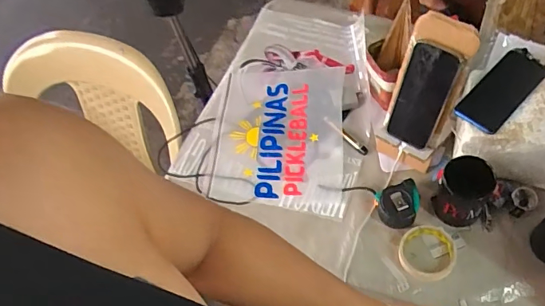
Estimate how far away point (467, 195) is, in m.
0.696
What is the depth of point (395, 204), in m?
0.735
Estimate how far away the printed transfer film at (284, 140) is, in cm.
85.6
